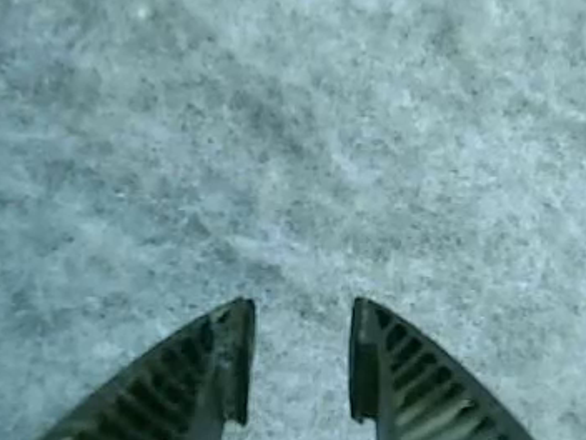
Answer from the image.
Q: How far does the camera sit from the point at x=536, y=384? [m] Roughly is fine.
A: Maybe 0.15 m.
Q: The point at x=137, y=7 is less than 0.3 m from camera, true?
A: Yes
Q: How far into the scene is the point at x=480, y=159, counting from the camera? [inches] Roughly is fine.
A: It's 6 in away.
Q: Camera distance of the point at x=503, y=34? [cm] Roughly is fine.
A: Close to 16 cm.
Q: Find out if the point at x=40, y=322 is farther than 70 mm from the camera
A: Yes
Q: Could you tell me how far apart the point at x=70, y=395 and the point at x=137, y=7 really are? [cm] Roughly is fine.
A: Somewhere around 7 cm.
